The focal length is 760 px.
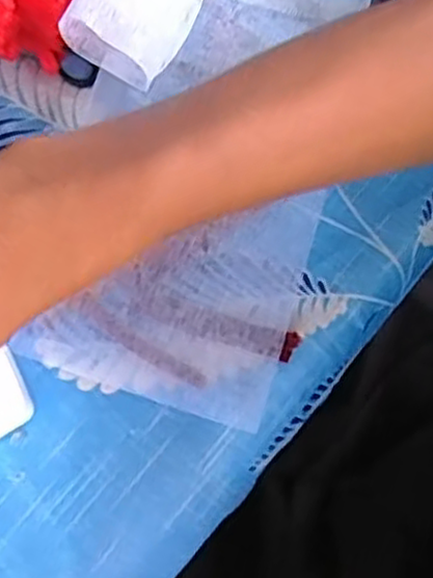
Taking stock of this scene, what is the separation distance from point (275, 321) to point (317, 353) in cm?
2.4

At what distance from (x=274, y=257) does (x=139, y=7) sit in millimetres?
132

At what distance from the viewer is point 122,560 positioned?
12.73 inches

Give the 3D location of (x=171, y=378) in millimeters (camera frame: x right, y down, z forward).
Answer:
(-19, 39, 338)

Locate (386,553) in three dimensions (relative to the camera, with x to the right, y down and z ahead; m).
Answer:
(0.106, 0.163, 0.482)

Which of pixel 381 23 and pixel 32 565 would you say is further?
pixel 32 565

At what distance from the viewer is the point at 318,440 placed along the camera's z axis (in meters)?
0.537

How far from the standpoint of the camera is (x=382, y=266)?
35.7cm

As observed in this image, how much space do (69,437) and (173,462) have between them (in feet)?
0.153

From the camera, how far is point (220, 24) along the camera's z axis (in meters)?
0.381

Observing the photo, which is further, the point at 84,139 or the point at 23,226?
the point at 84,139

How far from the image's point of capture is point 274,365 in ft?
1.112

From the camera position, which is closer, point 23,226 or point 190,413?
point 23,226

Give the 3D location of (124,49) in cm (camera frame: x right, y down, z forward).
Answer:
(-4.2, -10.9, 33.9)

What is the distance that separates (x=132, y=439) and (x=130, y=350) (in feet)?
0.124

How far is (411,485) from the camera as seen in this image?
19.33 inches

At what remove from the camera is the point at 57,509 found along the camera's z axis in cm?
32.9

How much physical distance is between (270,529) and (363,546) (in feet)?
0.203

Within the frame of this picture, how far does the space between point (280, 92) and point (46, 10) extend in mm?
167

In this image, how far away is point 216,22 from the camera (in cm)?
38.1

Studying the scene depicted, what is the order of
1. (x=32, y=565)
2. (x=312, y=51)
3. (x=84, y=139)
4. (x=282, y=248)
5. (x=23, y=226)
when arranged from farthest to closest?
(x=282, y=248), (x=32, y=565), (x=312, y=51), (x=84, y=139), (x=23, y=226)

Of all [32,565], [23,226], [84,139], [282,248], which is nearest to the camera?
[23,226]

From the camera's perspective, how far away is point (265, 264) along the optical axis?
0.357m
